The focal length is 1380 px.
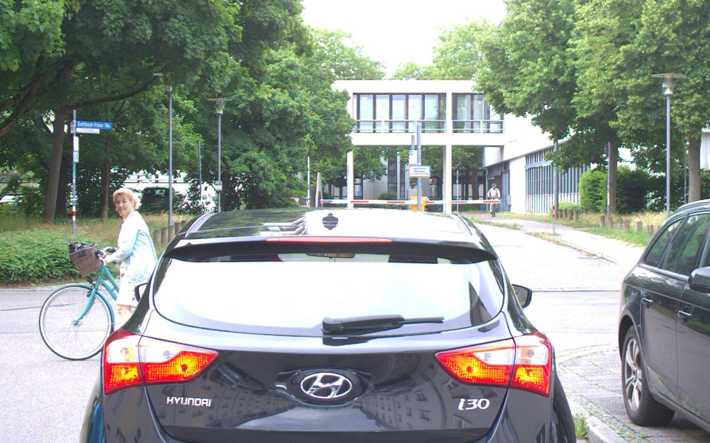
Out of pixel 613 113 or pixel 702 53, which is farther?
pixel 613 113

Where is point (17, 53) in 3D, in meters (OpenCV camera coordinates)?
(-6.63, -3.28, 27.04)

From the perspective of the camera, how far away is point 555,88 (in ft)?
155

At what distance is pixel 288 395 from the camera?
4389mm

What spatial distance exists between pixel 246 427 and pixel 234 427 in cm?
7

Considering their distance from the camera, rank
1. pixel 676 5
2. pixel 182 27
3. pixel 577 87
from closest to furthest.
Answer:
1. pixel 182 27
2. pixel 676 5
3. pixel 577 87

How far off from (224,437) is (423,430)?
2.15 feet

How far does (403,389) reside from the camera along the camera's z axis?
14.5 feet

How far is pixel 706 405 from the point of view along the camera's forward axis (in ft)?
23.8

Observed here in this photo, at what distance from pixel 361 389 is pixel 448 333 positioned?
58cm

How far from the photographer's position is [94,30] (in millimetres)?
29085

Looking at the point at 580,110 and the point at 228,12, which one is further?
the point at 580,110

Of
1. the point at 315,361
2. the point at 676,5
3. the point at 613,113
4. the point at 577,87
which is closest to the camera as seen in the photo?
the point at 315,361

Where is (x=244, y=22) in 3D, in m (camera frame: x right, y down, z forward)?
(-2.45, -4.37, 30.41)

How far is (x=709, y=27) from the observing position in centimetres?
4207

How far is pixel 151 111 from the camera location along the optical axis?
46612mm

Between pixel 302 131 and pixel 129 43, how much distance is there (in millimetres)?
29476

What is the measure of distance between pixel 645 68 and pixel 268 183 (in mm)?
21640

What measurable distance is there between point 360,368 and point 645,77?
39.1 m

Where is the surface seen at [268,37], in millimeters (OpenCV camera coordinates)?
(-2278, -4813, 36051)

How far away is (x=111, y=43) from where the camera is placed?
96.4ft

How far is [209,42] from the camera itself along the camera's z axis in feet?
98.5
